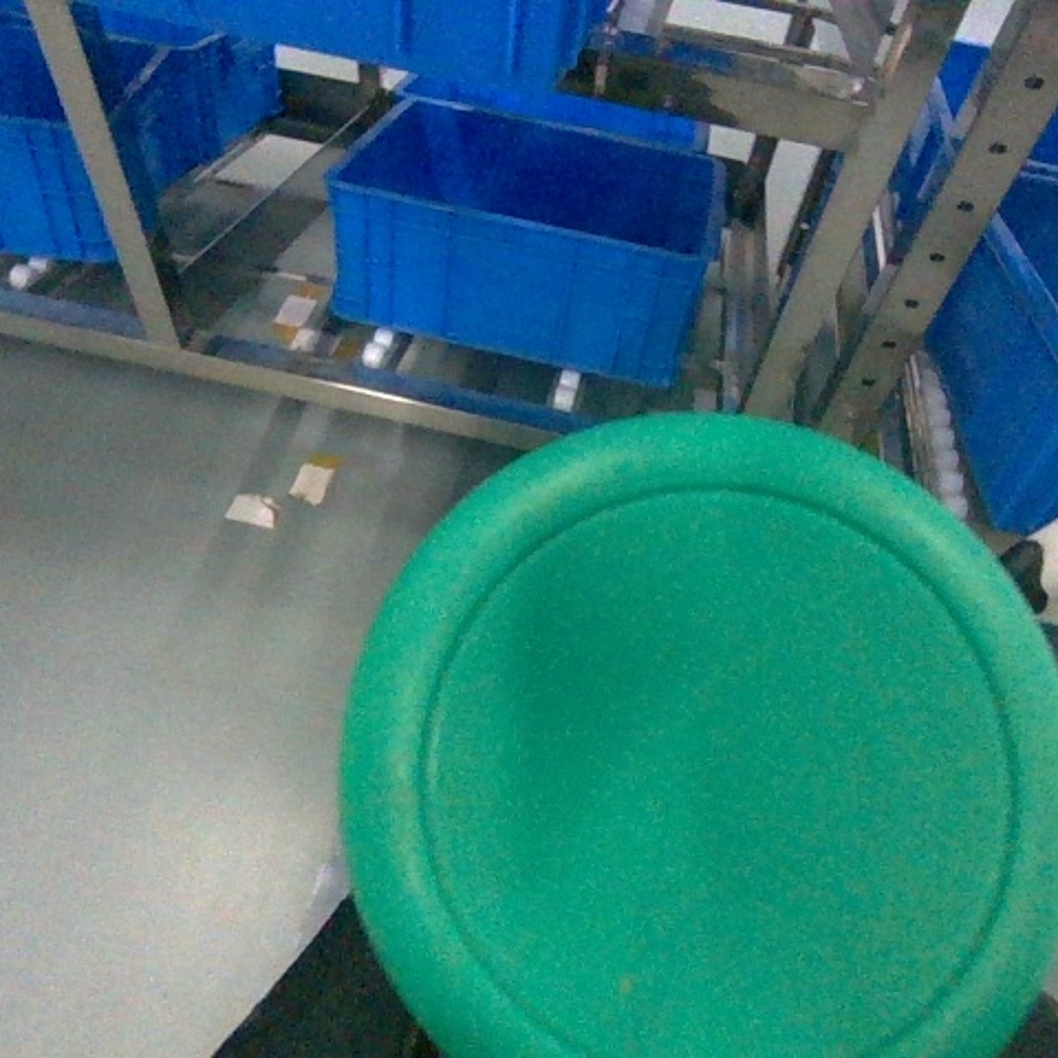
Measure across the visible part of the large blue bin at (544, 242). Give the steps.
Physical span ≈ 41.0 cm
Edges: (331, 197), (704, 276)
Apparent span = sqrt((704 - 331)^2 + (276 - 197)^2) = 381 px
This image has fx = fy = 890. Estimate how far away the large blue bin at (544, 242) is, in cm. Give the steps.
Distance from the camera = focal length * physical span / apparent span = 890 * 41.0 / 381 = 95.8 cm
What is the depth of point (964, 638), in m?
0.066
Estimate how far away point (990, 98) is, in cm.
64.7
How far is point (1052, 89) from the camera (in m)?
0.632
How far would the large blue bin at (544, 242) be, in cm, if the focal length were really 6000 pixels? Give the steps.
Distance from the camera = focal length * physical span / apparent span = 6000 * 41.0 / 381 = 645.7 cm
